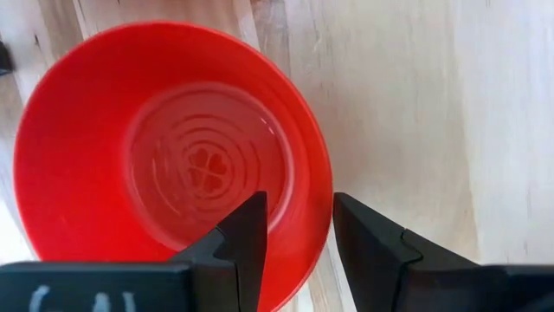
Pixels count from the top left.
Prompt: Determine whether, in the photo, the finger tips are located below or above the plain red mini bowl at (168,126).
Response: below

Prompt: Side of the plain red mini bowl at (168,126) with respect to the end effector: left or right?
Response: left

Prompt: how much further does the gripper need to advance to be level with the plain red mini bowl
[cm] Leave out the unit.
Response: 4.5

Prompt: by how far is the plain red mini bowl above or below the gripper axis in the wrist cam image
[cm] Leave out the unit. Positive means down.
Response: -2.1

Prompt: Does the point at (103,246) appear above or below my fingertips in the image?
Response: below

